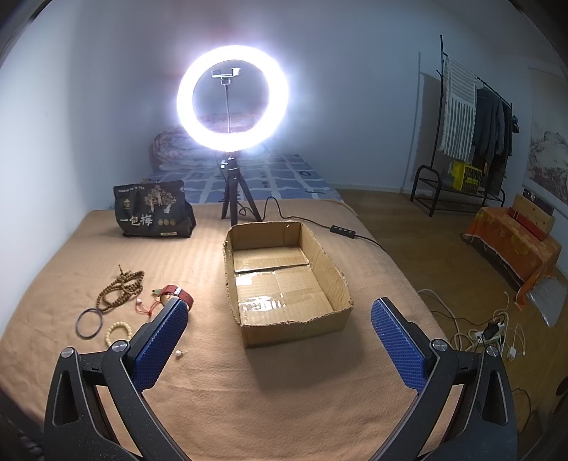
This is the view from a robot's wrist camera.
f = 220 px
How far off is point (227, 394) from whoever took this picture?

Around 0.219 m

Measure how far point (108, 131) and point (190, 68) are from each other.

Around 0.619 m

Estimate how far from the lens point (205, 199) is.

Around 0.775 m

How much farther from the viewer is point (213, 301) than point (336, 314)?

Around 0.085 m

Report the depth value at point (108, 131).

Around 0.652 m

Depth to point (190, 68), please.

Around 0.360 m

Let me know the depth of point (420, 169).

Around 1.567 m

